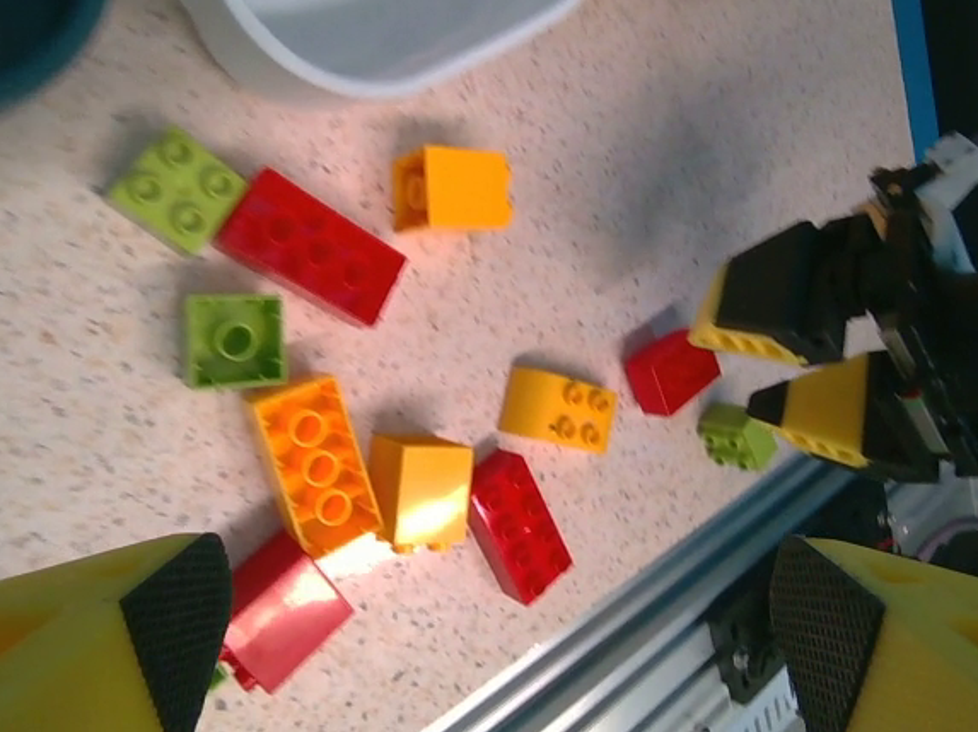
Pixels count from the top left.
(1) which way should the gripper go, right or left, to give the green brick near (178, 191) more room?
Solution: Right
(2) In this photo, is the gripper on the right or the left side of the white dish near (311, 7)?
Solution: Right
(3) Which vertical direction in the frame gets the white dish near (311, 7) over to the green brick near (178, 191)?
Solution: Down
